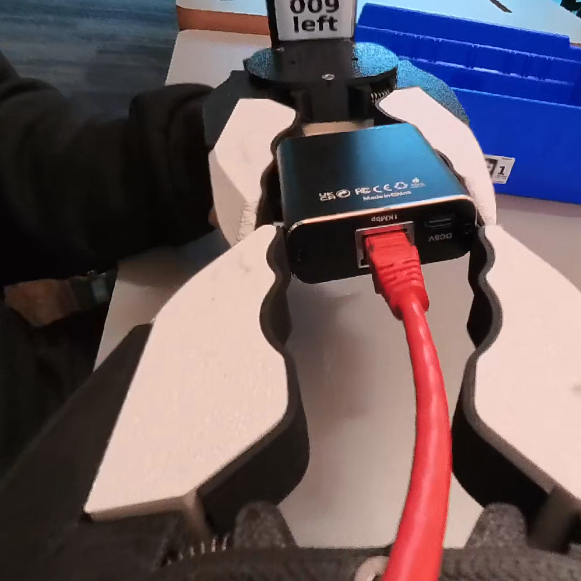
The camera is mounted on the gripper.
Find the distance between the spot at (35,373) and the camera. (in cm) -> 33.1 centimeters.
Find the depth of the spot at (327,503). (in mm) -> 243 millimeters.
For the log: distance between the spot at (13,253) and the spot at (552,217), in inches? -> 17.1 inches.
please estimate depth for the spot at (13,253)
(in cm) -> 34.8 centimeters.
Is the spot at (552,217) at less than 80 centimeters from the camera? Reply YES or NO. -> YES.
